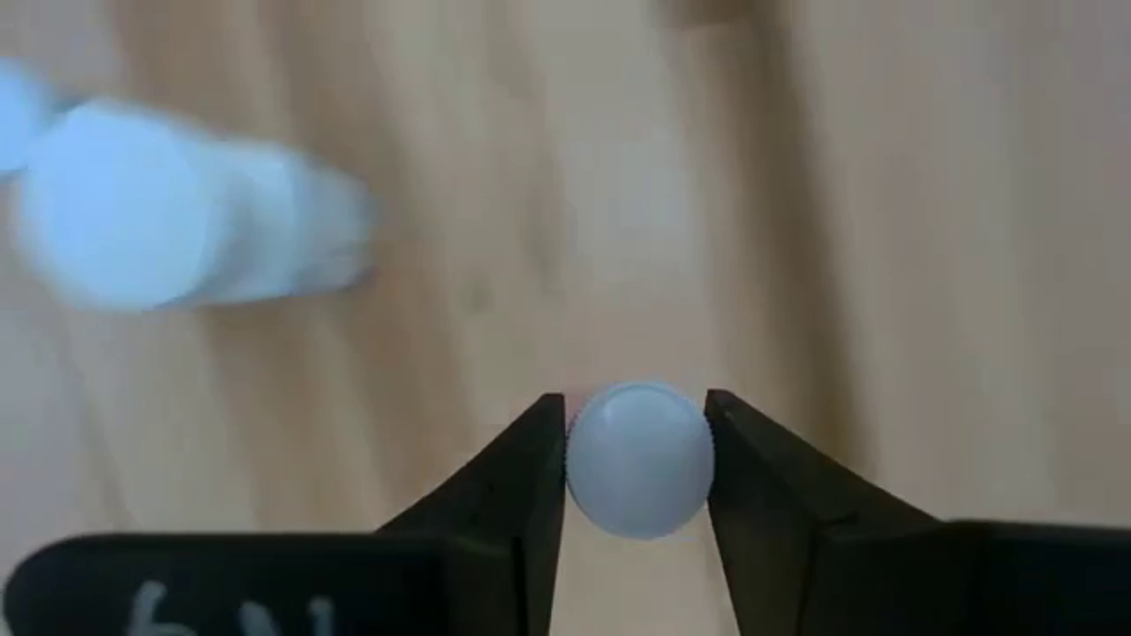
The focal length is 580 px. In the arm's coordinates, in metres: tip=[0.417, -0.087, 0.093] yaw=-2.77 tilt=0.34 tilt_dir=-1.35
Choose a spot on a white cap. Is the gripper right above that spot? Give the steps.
White cap: at (640, 461)
Where the gripper would land: (631, 418)
Gap right in the image ≈ -0.001 m
Gap up in the image ≈ -0.004 m
Image right, in the arm's axes = (cos(yaw), sin(yaw)) = (cos(-2.77), sin(-2.77)) = (-0.932, -0.363)
Image up, in the arm's axes = (-sin(yaw), cos(yaw)) = (0.363, -0.932)
Move = gap right · image right + gap up · image up = -0.001 · (-0.932, -0.363) + (-0.004) · (0.363, -0.932) = (-0.001, 0.004) m
New position = tip + move = (0.417, -0.087) + (-0.001, 0.004) = (0.416, -0.083) m
Length of the move = √((-0.001)² + 0.004²) = 0.004 m
Lined up (within 0.02 m)? 0.004 < 0.02, so yes
